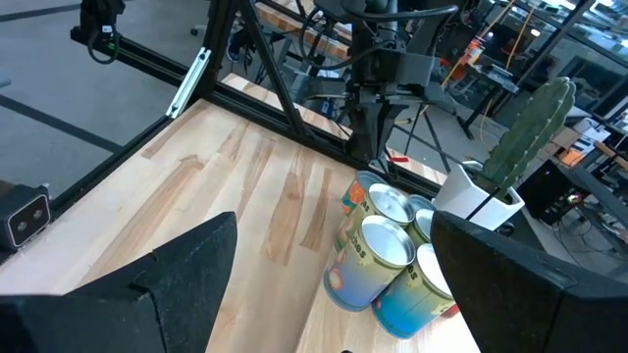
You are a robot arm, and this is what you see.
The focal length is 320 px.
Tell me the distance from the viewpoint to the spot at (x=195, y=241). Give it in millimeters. 81 mm
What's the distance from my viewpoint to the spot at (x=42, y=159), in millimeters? 1421 mm
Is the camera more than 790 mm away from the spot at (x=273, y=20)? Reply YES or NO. YES
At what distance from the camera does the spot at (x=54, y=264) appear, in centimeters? 31.9 cm
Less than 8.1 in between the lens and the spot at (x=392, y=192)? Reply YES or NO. NO
